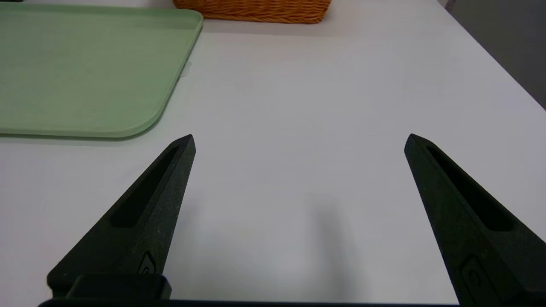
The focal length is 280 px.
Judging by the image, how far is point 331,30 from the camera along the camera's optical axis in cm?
40.8

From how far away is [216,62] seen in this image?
340 mm

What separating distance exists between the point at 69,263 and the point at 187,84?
271mm

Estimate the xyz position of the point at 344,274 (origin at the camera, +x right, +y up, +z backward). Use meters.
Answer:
(0.043, -0.075, -0.173)

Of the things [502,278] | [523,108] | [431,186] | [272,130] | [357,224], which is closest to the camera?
[502,278]

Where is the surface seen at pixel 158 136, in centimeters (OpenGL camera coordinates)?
(-10.7, 1.8, -25.2)

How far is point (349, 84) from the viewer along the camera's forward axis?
0.317m

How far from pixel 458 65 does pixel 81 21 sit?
0.527 m

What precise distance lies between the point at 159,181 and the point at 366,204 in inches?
6.34

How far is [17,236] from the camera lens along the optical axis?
7.31 inches

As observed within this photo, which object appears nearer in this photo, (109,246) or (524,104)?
(109,246)

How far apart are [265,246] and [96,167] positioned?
155mm

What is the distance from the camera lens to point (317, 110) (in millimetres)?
283

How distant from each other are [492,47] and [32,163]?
844 mm

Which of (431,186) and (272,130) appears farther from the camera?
(272,130)

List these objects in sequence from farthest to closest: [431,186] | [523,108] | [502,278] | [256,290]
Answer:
[523,108] → [256,290] → [431,186] → [502,278]

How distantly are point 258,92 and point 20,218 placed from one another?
0.738 feet

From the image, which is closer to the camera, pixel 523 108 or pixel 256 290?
pixel 256 290

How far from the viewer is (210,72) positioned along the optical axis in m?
0.325

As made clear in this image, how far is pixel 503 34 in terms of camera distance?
604 mm

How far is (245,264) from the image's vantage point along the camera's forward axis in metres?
0.176

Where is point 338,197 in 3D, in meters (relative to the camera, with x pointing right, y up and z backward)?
(0.048, -0.032, -0.212)

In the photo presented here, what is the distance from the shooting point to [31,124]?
0.254 metres
